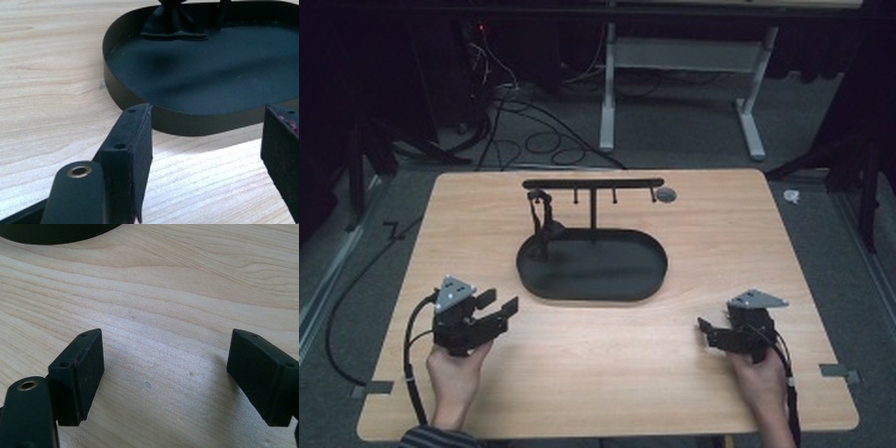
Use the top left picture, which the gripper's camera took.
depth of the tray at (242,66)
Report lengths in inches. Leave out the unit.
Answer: 11.2
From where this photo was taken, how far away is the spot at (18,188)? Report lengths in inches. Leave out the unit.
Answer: 7.4
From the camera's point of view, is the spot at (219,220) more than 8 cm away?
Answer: Yes.
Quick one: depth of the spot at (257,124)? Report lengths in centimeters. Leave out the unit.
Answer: 24.0
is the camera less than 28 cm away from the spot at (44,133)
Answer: Yes.
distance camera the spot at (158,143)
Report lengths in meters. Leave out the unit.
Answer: 0.218
